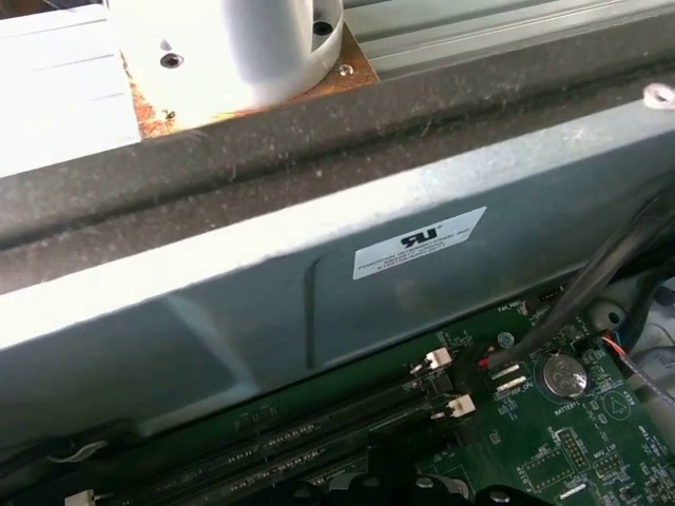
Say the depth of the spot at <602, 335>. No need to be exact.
0.18 meters
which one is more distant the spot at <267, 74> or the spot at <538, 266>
The spot at <267, 74>
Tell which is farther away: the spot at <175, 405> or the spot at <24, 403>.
The spot at <175, 405>
